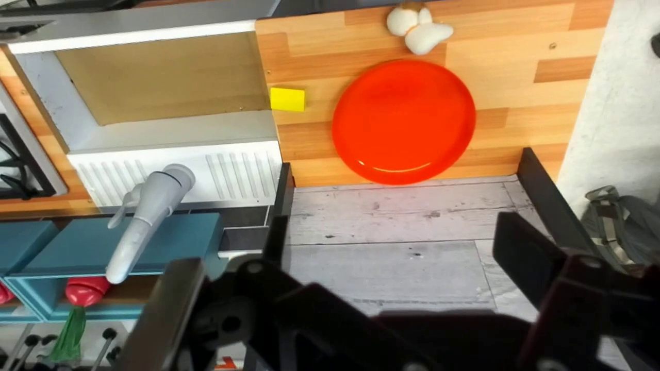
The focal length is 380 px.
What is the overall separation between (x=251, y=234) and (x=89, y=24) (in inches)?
14.61

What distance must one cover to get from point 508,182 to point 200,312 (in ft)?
1.711

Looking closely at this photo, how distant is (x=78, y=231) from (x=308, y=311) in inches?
24.78

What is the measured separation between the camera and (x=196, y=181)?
0.597 metres

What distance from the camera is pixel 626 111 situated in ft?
3.506

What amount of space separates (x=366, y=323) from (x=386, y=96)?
432 millimetres

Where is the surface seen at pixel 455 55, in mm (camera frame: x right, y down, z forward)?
(148, -157, 451)

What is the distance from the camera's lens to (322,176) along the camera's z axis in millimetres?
574

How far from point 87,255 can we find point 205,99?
287 mm

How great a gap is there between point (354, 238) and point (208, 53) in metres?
0.346

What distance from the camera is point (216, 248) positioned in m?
0.559

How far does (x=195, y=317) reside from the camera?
0.312 ft

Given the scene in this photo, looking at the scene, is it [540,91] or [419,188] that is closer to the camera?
[540,91]

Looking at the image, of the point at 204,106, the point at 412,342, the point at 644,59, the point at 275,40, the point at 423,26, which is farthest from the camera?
the point at 644,59

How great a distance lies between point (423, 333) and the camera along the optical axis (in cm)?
8.9

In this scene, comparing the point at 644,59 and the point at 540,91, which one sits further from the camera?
the point at 644,59

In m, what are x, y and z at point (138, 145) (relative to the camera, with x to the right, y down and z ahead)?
(-0.297, -0.065, 0.585)

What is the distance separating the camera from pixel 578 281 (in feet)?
0.353

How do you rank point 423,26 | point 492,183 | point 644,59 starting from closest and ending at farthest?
point 423,26 → point 492,183 → point 644,59

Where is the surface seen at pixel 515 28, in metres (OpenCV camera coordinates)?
(0.209, -0.180, 0.428)

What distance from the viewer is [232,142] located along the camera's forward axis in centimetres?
55.4

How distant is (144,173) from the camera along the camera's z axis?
59.4 centimetres

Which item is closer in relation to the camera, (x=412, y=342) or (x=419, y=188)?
(x=412, y=342)
